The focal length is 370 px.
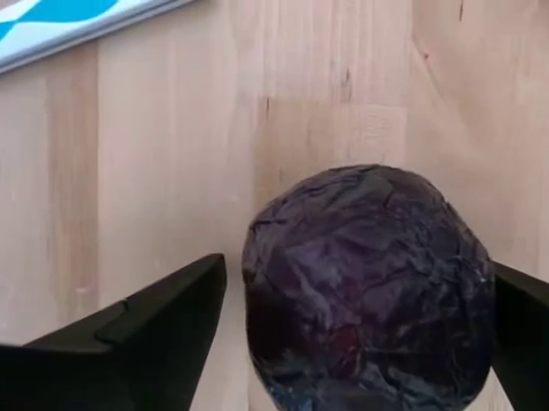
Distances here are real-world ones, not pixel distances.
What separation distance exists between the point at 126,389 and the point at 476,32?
0.129 metres

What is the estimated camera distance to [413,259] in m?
0.069

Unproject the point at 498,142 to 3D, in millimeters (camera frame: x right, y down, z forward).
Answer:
(71, -20, 112)

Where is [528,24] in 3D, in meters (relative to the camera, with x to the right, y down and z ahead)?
(0.080, -0.057, 0.109)

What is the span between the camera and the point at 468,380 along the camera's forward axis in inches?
2.76

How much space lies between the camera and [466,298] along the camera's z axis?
69 mm

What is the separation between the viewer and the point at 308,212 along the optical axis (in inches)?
3.06

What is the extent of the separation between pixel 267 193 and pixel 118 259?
1.91 inches

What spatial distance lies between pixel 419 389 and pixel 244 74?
93mm

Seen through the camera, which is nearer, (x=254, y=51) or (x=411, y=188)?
(x=411, y=188)

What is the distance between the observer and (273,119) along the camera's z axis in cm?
11.1

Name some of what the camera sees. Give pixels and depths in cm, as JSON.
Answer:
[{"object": "lone purple fruit", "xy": [367, 287], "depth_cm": 6.9}]

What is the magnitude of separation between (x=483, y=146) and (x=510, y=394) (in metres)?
0.071

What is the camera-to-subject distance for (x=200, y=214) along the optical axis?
0.373 ft

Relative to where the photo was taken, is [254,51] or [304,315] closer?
[304,315]

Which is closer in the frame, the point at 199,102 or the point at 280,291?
the point at 280,291

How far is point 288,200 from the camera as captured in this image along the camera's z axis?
0.277ft

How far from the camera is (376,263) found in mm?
69
